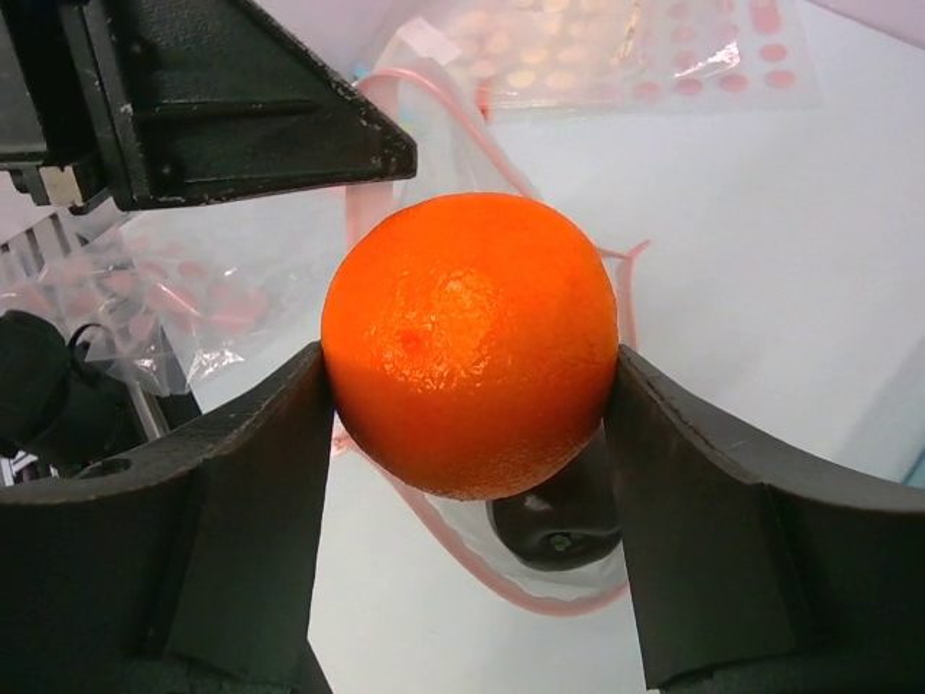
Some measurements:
Is the orange small enough across to fit a 100 mm opening?
yep
